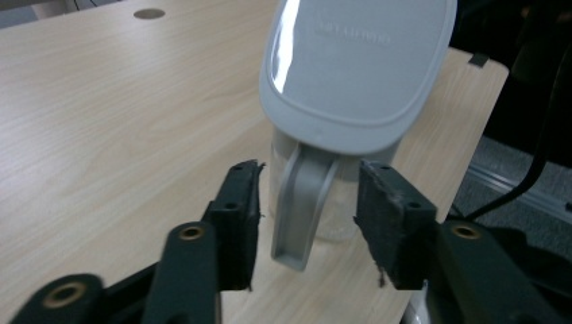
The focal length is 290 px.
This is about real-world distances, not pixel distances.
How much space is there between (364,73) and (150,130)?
0.23m

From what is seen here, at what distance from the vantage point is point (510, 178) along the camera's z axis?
1.10 metres

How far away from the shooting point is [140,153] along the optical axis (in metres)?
0.26

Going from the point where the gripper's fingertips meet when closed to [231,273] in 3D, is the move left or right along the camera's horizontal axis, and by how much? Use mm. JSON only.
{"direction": "left", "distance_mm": 25}

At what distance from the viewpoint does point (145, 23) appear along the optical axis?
0.46 meters

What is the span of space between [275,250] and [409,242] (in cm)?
10.5

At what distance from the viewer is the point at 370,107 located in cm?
13.1

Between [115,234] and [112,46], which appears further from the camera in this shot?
[112,46]

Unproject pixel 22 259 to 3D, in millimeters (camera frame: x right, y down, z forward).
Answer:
(-171, 63, 188)

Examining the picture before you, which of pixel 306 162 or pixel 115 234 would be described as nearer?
pixel 306 162

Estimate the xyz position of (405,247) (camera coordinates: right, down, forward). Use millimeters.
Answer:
(31, 22, 77)

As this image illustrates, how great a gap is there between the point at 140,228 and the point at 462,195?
3.594 feet

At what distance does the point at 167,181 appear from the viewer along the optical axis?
0.794 feet

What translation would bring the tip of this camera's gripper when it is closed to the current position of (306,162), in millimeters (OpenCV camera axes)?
(0, -7, 28)

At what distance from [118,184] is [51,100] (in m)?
0.15

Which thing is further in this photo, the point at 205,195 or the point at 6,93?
the point at 6,93

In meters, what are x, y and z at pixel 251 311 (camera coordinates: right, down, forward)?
(-0.021, 0.091, 0.178)

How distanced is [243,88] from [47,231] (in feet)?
0.76

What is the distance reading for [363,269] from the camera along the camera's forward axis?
0.660ft

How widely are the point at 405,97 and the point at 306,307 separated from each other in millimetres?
136

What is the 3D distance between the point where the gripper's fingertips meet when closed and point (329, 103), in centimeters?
3.9

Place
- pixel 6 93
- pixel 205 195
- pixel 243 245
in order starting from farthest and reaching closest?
pixel 6 93
pixel 205 195
pixel 243 245

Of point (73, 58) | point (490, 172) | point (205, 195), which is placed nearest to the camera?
point (205, 195)

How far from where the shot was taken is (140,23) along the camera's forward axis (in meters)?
0.46

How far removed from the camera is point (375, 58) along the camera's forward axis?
13.3cm

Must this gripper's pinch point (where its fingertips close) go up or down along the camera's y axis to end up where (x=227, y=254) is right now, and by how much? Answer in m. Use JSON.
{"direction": "down", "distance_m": 0.017}

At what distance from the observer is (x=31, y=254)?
0.627 ft
